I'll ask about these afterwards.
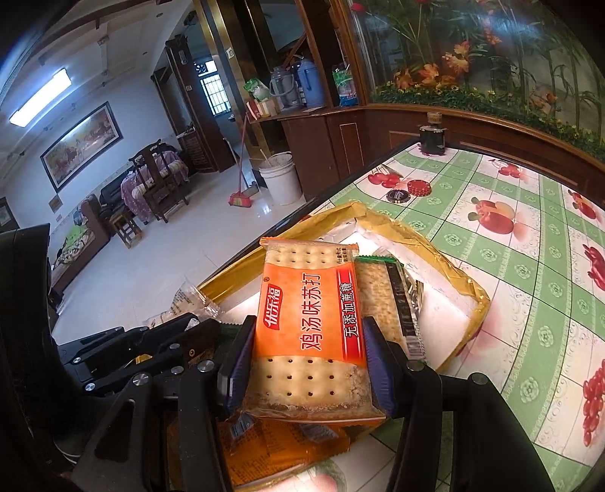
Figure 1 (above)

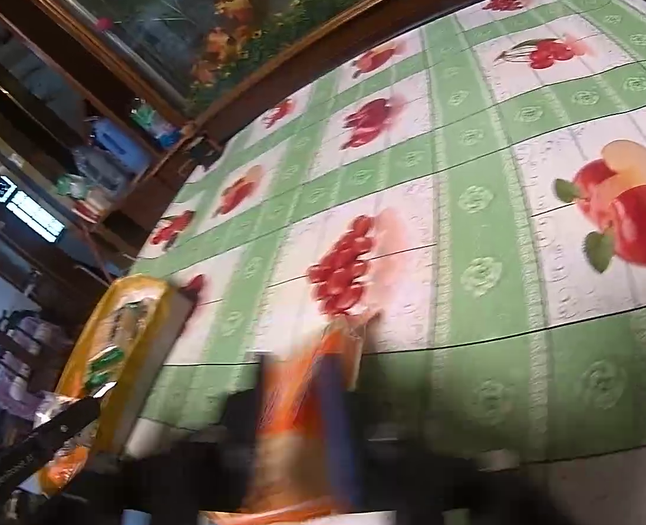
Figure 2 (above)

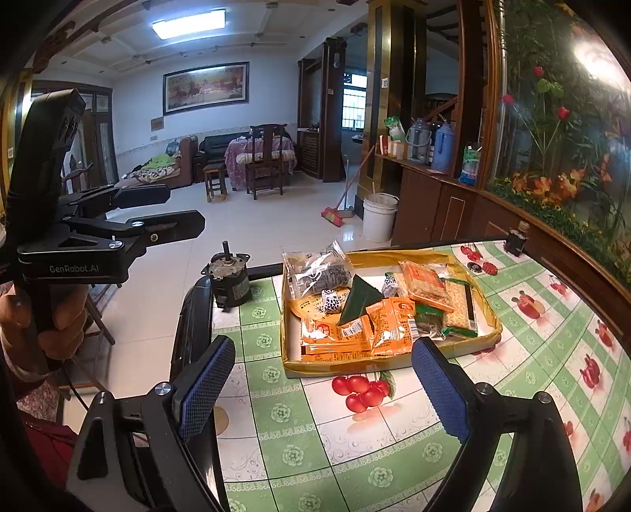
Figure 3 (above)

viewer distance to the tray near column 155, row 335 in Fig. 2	12.5 inches
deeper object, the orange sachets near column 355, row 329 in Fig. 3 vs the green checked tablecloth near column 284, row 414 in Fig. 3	The orange sachets
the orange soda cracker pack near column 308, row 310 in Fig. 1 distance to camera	4.6 inches
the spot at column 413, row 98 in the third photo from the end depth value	35.0 inches
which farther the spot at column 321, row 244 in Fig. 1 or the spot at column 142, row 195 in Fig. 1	The spot at column 142, row 195 in Fig. 1
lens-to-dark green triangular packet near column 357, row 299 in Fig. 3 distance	12.2 inches
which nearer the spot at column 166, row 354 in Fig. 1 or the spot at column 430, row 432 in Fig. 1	The spot at column 430, row 432 in Fig. 1
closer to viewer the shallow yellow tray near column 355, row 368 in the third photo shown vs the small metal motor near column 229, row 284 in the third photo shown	The shallow yellow tray
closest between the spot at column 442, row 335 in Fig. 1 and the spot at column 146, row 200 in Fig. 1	The spot at column 442, row 335 in Fig. 1
